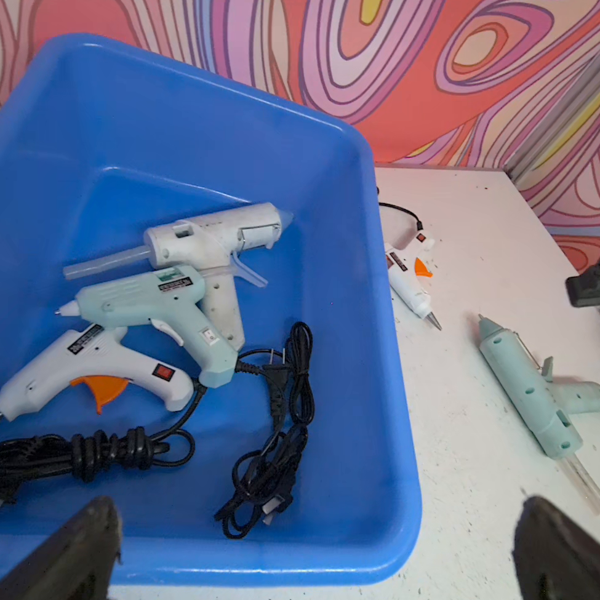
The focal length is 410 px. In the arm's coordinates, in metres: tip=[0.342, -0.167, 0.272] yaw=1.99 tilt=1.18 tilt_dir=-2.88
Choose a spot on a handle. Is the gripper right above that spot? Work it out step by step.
Handle: at (221, 301)
Spot straight below the gripper: (216, 582)
Error right in the picture ≈ -0.012 m
Error up in the picture ≈ 0.213 m
Picture right, in the arm's axes = (cos(yaw), sin(yaw)) = (cos(1.99), sin(1.99)) = (-0.407, 0.913)
Picture up, in the arm's axes = (-sin(yaw), cos(yaw)) = (-0.913, -0.407)
Move = error right × picture right + error up × picture up = -0.012 × (-0.407, 0.913) + 0.213 × (-0.913, -0.407) = (-0.190, -0.098) m
New position = tip + move = (0.342, -0.167) + (-0.190, -0.098) = (0.152, -0.265) m
Length of the move = √((-0.190)² + (-0.098)²) = 0.214 m
Lined up (within 0.02 m)? 0.214 ≥ 0.02, so no
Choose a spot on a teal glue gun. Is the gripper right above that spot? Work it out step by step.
Teal glue gun: at (159, 296)
Spot straight below the gripper: (216, 582)
Error right in the picture ≈ -0.065 m
Error up in the picture ≈ 0.189 m
Picture right, in the arm's axes = (cos(yaw), sin(yaw)) = (cos(1.99), sin(1.99)) = (-0.407, 0.913)
Picture up, in the arm's axes = (-sin(yaw), cos(yaw)) = (-0.913, -0.407)
Move = error right × picture right + error up × picture up = -0.065 × (-0.407, 0.913) + 0.189 × (-0.913, -0.407) = (-0.146, -0.136) m
New position = tip + move = (0.342, -0.167) + (-0.146, -0.136) = (0.196, -0.303) m
Length of the move = √((-0.146)² + (-0.136)²) = 0.200 m
Lined up (within 0.02 m)? 0.200 ≥ 0.02, so no
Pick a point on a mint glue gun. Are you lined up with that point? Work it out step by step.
Mint glue gun: at (544, 402)
Spot straight below the gripper: (216, 582)
Error right in the picture ≈ 0.348 m
Error up in the picture ≈ 0.171 m
Picture right, in the arm's axes = (cos(yaw), sin(yaw)) = (cos(1.99), sin(1.99)) = (-0.407, 0.913)
Picture up, in the arm's axes = (-sin(yaw), cos(yaw)) = (-0.913, -0.407)
Move = error right × picture right + error up × picture up = 0.348 × (-0.407, 0.913) + 0.171 × (-0.913, -0.407) = (-0.298, 0.248) m
New position = tip + move = (0.342, -0.167) + (-0.298, 0.248) = (0.044, 0.081) m
Length of the move = √((-0.298)² + 0.248²) = 0.388 m
Lined up (within 0.02 m)? 0.388 ≥ 0.02, so no
